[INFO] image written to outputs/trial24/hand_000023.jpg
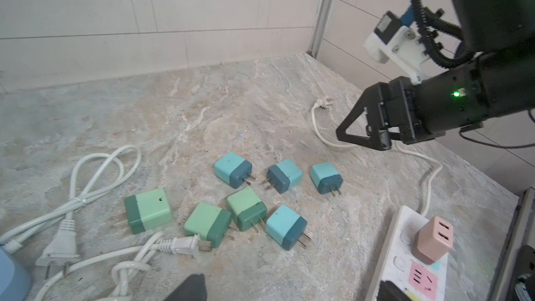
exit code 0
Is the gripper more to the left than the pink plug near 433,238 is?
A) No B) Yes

B) Yes

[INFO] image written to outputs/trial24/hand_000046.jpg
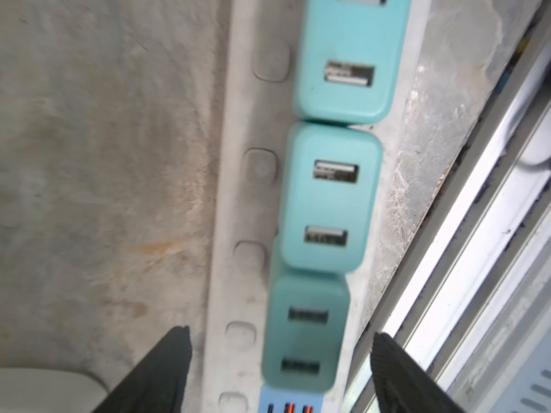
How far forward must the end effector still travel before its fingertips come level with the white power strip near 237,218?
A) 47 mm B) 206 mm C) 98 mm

A) 47 mm

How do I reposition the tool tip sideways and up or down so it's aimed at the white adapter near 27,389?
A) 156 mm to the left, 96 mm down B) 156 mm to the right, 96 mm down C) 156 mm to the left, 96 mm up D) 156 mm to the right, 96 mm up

A) 156 mm to the left, 96 mm down

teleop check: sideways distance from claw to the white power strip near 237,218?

19 mm to the left

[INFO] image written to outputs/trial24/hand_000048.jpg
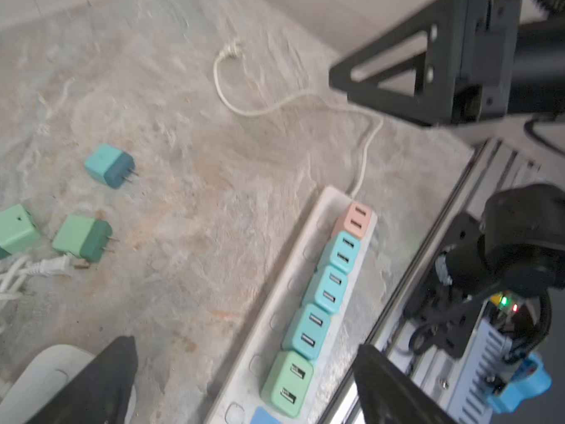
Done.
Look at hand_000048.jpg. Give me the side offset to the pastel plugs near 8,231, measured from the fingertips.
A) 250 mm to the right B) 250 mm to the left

B) 250 mm to the left

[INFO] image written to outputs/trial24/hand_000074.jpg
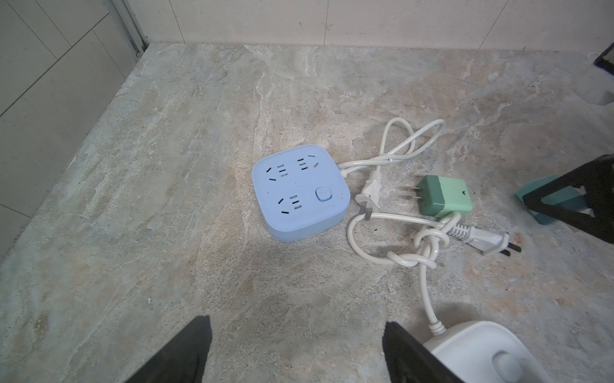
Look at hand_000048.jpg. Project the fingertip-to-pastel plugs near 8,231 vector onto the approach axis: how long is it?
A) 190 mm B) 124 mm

A) 190 mm

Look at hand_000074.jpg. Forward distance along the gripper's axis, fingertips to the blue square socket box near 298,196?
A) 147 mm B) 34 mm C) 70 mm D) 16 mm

A) 147 mm

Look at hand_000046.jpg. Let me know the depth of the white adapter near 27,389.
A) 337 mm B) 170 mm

B) 170 mm

